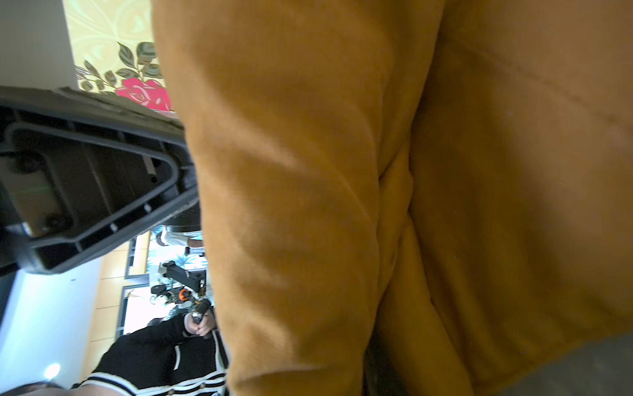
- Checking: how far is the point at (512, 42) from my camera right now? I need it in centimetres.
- 5.2 centimetres
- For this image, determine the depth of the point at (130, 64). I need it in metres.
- 0.432 metres
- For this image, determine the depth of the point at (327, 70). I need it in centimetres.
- 4.8 centimetres
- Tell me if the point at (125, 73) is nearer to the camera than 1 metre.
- Yes
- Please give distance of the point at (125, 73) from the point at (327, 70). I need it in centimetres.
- 59.6 centimetres
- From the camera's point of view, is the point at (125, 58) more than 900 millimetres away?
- No
